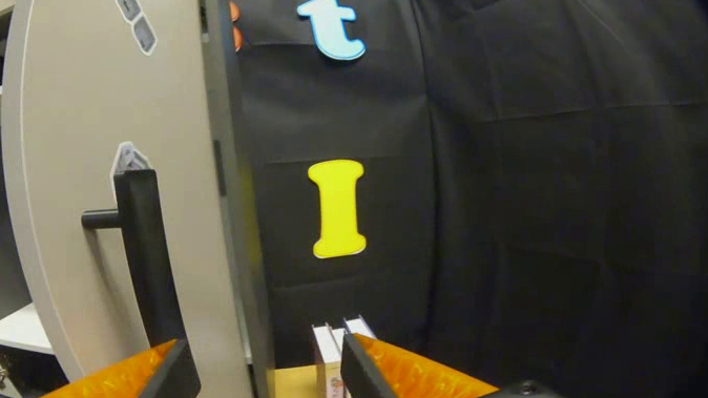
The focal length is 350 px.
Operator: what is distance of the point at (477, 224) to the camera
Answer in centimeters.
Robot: 97.4
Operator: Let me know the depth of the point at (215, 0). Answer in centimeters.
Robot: 29.6
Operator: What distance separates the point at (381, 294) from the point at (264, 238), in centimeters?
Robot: 44.8
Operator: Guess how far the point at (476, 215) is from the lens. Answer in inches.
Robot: 38.5
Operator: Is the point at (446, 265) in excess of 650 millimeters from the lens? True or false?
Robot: true
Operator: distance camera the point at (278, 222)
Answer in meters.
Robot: 0.953
